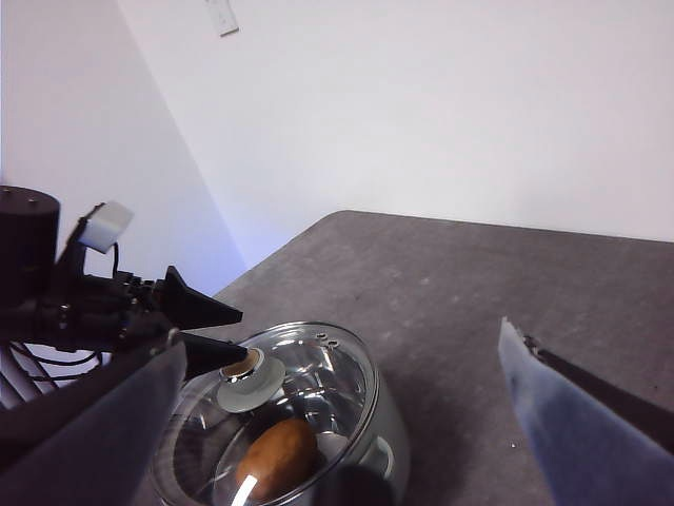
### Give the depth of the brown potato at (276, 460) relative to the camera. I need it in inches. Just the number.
18.1

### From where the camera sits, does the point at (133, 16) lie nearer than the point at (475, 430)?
no

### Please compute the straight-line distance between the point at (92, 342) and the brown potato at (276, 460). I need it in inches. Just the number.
8.0

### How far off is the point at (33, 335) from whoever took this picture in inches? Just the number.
14.6

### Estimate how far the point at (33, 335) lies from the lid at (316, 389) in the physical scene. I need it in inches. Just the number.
12.2

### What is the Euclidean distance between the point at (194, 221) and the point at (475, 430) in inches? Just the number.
52.9

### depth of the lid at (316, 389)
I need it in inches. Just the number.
22.6

